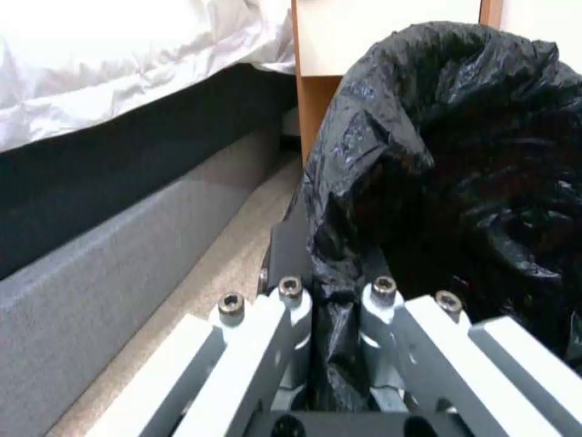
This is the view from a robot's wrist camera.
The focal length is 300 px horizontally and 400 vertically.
Query: What's the 3D distance the surface at 245,207 to the surface at 119,113?
Result: about 48 centimetres
Query: What's the 3D distance the surface at 62,36 to the surface at 370,18?
Result: about 51 centimetres
Query: What's the 3D distance the surface at 251,263 to the surface at 155,274?
Result: about 21 centimetres
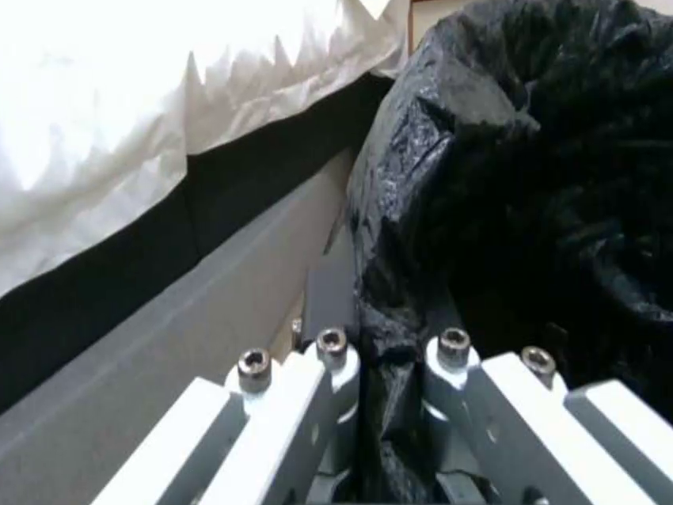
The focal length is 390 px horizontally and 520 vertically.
Query: What's the 3D distance the surface at 98,20 to the surface at 199,7?
Result: about 13 centimetres
Query: What's the 3D distance the surface at 259,305 to the surface at 87,181?
Result: about 34 centimetres
Query: What's the 3D distance the surface at 25,457 to the surface at 432,8?
Result: about 98 centimetres
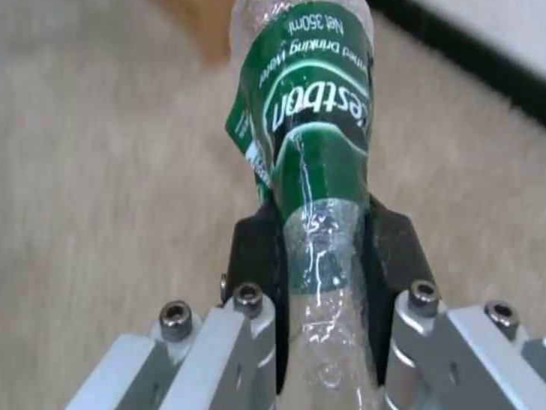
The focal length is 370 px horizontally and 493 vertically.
Query: What's the 3D distance the surface at 154,131 to the surface at 145,230?
Result: about 10 centimetres
Query: What's the 3D distance the surface at 27,253 to the surface at 13,2?
Result: about 33 centimetres
Query: What's the 3D distance the surface at 12,159 to the surface at 36,70?
Result: about 11 centimetres
